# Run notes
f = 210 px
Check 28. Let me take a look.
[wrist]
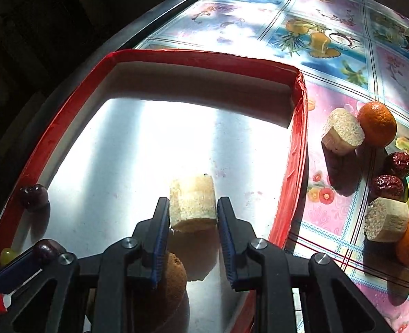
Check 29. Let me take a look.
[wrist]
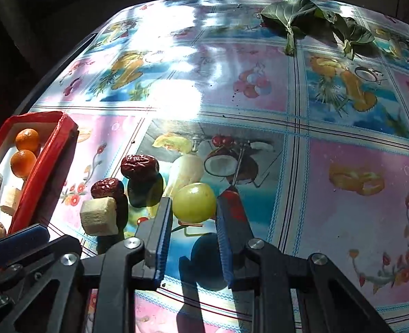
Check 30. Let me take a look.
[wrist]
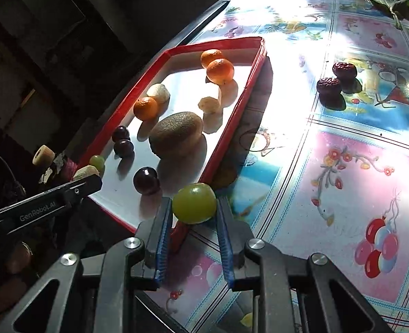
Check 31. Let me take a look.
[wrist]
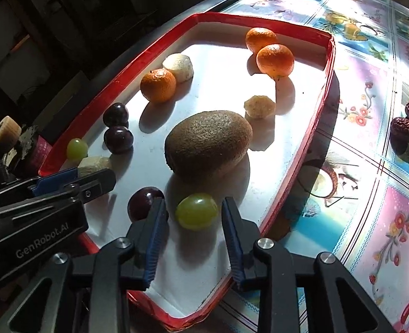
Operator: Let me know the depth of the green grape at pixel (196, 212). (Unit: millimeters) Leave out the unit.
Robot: 115
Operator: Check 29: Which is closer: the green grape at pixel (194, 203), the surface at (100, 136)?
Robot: green grape at pixel (194, 203)
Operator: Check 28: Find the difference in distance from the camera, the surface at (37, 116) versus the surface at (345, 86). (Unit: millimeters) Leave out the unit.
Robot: 50
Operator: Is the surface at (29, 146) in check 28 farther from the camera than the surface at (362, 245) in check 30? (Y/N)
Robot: Y.
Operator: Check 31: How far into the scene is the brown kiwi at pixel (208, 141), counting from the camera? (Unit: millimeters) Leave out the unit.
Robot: 128
